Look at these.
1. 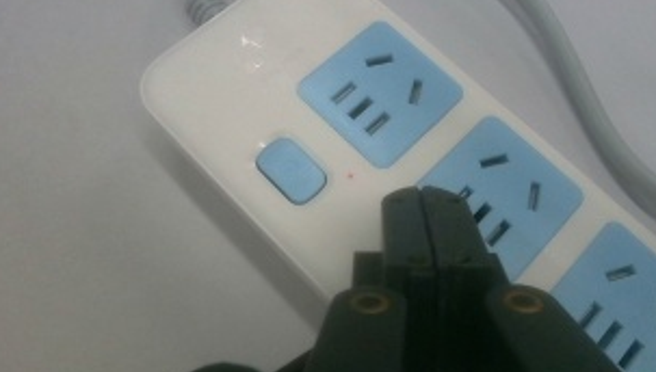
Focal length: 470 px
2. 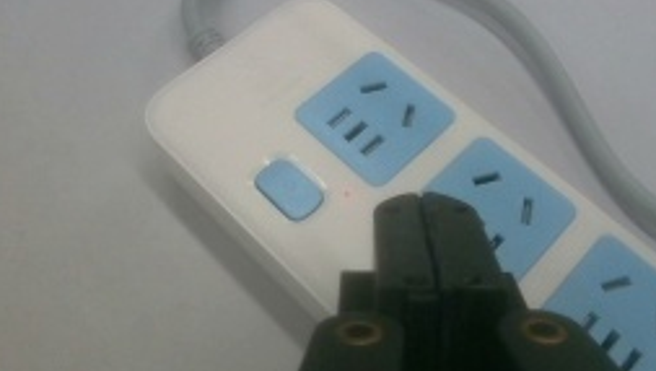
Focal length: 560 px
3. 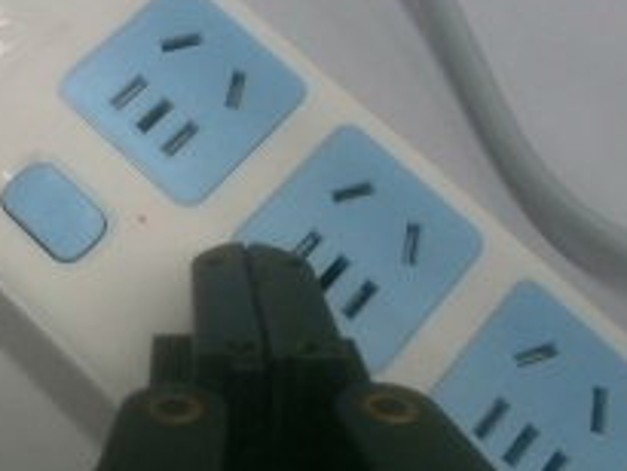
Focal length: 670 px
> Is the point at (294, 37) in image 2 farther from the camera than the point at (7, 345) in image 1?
Yes
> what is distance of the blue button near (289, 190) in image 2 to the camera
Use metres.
Around 0.148m
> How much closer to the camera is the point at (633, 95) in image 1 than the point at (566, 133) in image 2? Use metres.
0.032m
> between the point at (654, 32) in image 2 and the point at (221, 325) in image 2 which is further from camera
The point at (654, 32) in image 2
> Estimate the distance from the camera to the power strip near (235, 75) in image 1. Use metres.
Around 0.131m
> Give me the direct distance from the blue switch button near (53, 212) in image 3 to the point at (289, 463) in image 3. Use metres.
Around 0.058m
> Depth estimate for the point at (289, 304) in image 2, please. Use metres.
Around 0.164m
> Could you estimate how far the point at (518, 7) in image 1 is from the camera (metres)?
Around 0.169m
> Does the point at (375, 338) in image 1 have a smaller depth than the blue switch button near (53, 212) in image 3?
Yes
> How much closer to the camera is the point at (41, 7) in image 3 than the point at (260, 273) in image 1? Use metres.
0.024m
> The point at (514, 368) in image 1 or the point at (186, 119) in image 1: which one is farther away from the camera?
The point at (186, 119) in image 1
